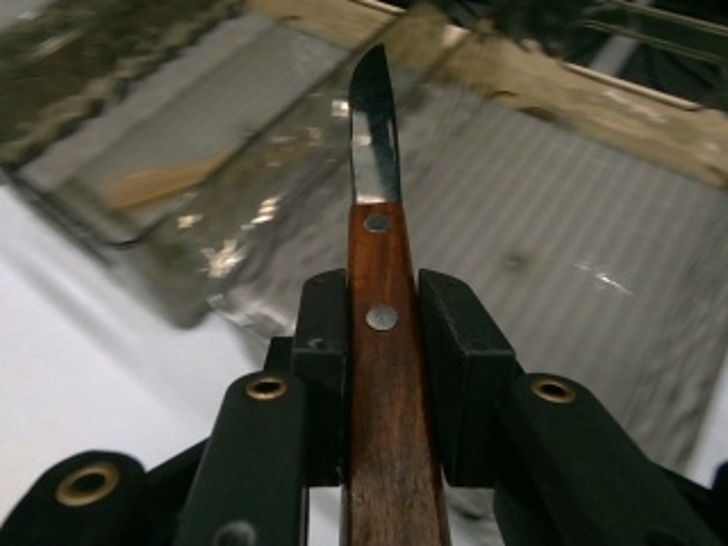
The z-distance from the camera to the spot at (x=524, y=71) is 32.9cm.
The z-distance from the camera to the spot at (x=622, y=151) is 31.3cm.
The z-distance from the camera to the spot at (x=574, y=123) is 32.6cm.
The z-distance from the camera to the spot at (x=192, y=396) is 23.2cm.
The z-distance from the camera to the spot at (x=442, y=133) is 29.9cm.
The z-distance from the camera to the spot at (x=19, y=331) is 25.2cm.
